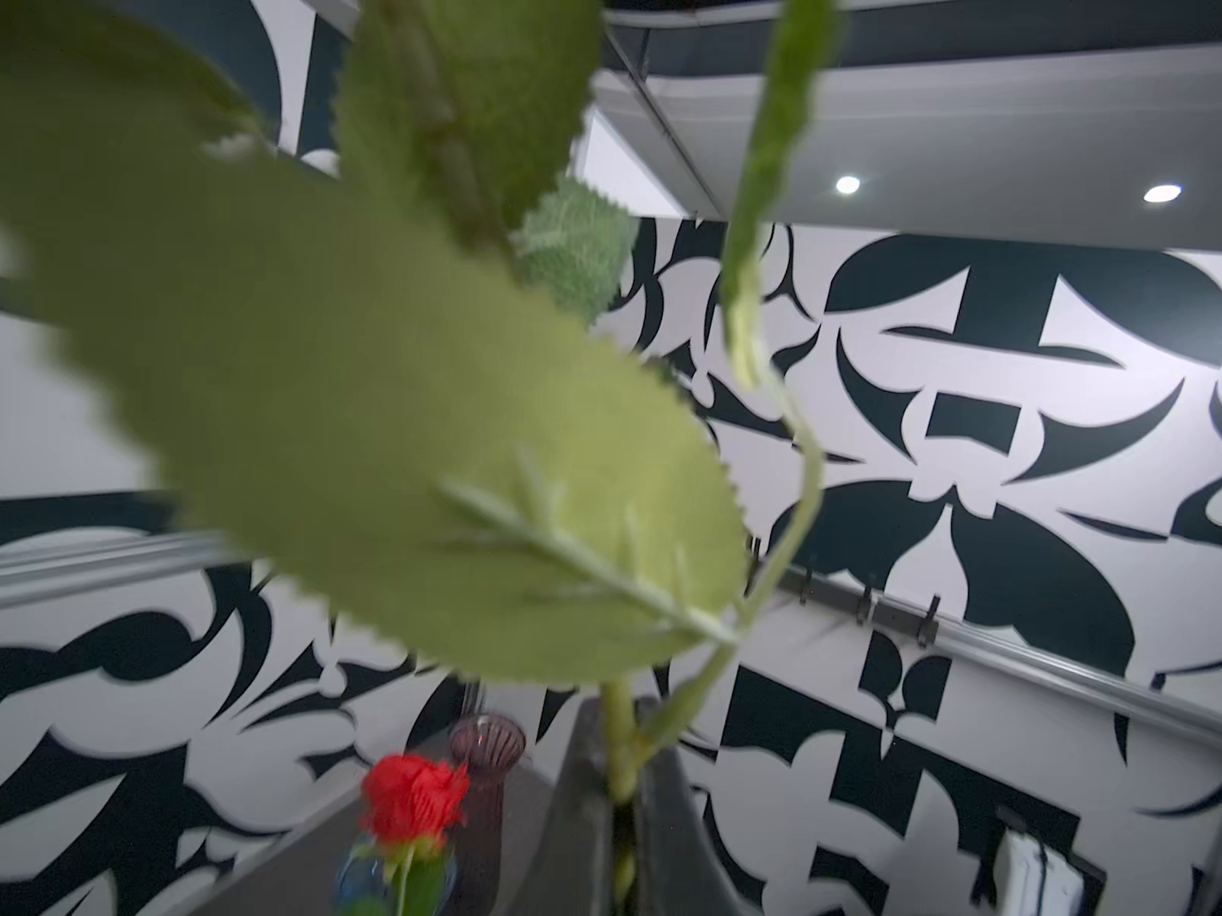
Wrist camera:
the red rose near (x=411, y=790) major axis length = 7.0 centimetres
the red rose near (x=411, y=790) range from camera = 37.9 centimetres
